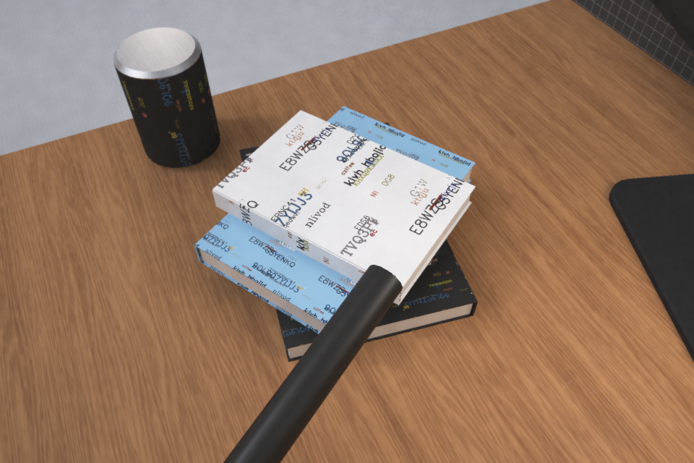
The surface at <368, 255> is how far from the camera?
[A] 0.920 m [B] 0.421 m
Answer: [B]
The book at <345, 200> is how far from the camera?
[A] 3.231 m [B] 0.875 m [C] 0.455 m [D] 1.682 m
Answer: [C]
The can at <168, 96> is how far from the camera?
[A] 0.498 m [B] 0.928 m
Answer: [A]
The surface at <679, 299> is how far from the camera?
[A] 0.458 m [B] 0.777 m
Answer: [A]
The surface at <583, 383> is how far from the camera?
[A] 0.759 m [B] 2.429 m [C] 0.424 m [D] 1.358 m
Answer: [C]
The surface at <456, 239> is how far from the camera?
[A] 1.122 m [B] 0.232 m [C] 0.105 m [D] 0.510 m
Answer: [D]
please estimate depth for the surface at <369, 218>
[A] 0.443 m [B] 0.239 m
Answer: [A]
